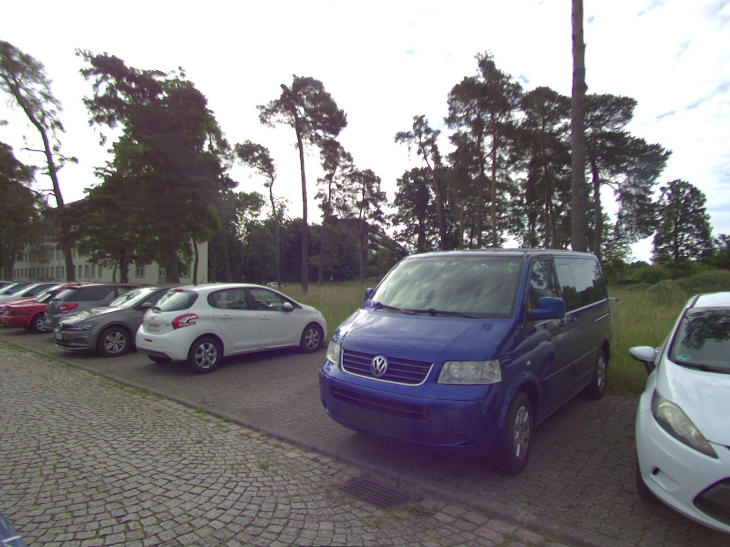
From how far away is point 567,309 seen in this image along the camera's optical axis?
4868 millimetres

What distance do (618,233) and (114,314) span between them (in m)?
45.5

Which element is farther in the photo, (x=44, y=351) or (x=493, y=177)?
(x=493, y=177)

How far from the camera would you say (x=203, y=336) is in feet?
24.9

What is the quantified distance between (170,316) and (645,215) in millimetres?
45008

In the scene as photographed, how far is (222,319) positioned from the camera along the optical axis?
7774 millimetres

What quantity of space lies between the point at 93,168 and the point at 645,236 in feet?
177

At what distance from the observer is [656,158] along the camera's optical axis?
39.1 meters

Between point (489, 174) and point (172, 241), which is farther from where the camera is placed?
point (489, 174)

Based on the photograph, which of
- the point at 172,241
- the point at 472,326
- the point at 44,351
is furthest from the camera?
the point at 172,241

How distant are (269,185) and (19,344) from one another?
1811 inches

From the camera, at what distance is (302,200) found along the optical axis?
117ft

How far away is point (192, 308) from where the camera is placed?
7.48m

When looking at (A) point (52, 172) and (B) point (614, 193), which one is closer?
(A) point (52, 172)

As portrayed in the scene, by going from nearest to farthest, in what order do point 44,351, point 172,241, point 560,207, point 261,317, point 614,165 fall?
point 261,317 → point 44,351 → point 172,241 → point 614,165 → point 560,207

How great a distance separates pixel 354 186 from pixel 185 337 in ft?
207

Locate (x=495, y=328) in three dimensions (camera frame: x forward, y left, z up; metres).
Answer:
(3.75, -1.04, -0.43)

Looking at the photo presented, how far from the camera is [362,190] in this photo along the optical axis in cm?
6248

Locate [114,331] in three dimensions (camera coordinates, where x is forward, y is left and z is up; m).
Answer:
(9.04, 5.15, -1.16)

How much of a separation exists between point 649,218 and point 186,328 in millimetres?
43122

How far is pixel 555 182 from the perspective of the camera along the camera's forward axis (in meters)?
43.5

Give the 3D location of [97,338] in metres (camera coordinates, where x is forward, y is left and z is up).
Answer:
(8.83, 5.39, -1.29)

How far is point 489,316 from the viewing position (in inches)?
156
